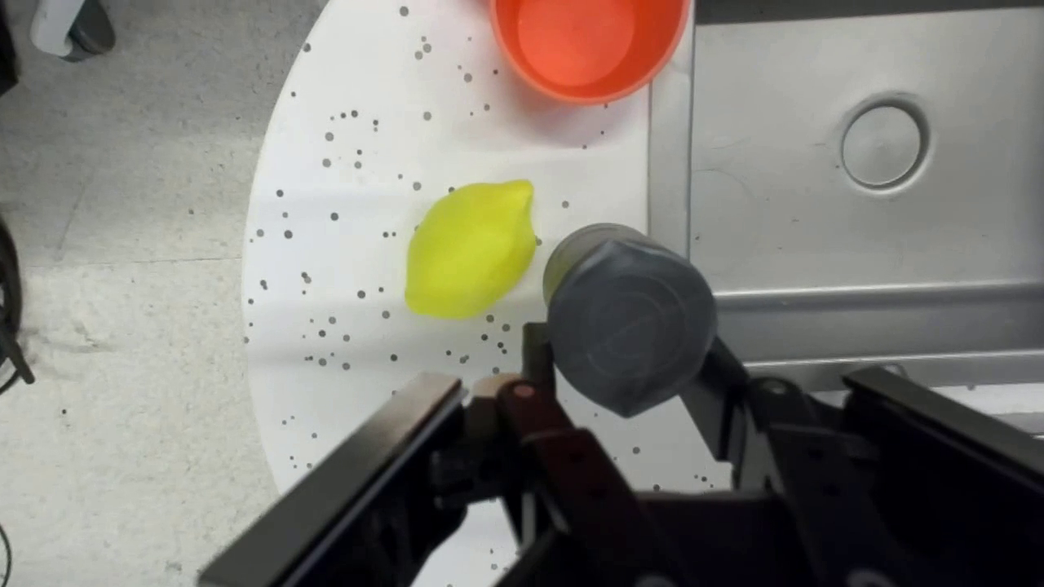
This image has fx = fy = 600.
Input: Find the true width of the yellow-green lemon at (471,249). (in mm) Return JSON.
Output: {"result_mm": 45}
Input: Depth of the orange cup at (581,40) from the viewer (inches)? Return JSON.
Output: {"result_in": 8.4}
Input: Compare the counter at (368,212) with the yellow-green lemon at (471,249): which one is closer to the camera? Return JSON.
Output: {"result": "yellow-green lemon"}
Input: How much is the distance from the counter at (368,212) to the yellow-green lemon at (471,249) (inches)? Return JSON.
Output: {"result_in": 2.1}
